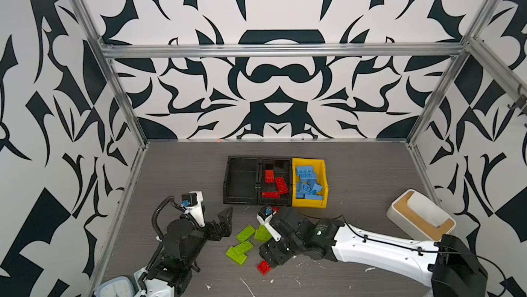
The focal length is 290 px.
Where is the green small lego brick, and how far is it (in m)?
(247, 232), 0.959 m
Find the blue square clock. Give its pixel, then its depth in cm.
(111, 293), 80.9 cm
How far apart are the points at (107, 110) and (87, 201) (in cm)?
34.5
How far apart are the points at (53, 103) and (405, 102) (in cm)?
119.8
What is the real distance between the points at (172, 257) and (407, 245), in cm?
48.3
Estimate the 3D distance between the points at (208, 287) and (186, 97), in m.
0.704
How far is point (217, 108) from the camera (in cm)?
115.3
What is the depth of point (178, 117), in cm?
118.8
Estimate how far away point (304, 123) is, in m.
1.235
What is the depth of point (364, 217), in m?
1.011
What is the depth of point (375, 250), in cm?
51.9
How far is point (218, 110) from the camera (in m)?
1.160
